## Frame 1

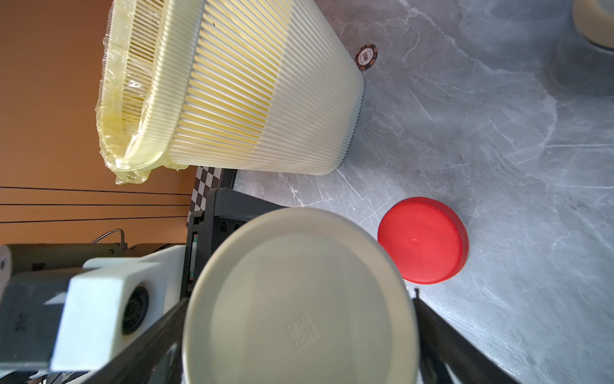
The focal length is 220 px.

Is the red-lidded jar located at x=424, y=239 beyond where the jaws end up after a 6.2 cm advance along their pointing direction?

Yes.

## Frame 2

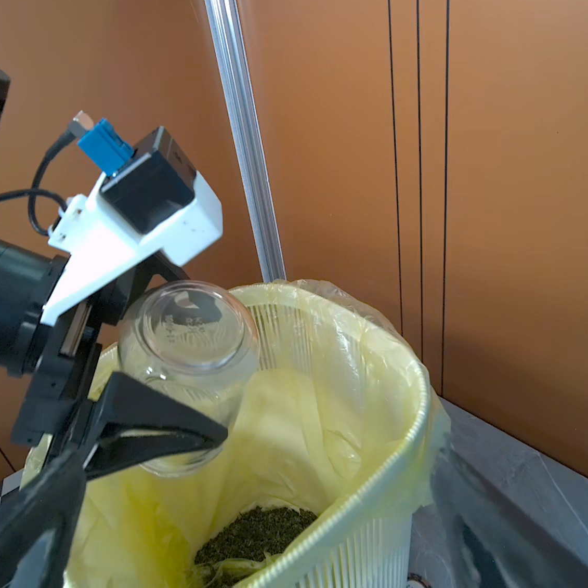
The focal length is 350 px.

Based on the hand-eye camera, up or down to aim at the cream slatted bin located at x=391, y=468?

Down.

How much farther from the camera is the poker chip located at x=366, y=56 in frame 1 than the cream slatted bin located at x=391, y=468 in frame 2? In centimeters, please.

18.4 cm.

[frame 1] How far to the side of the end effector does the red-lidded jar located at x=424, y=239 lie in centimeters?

Right 10.3 cm.

